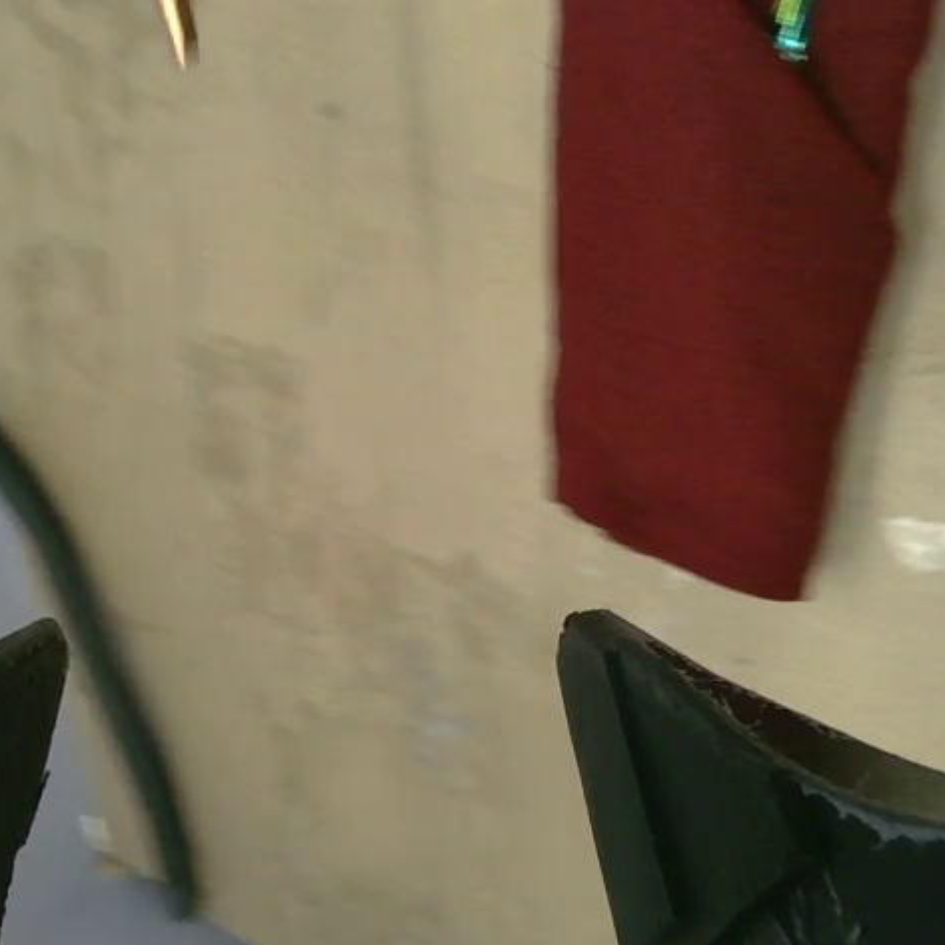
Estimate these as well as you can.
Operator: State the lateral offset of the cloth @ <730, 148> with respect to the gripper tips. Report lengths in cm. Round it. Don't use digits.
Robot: right: nine centimetres
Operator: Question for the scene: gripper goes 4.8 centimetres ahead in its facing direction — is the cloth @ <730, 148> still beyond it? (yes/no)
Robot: yes
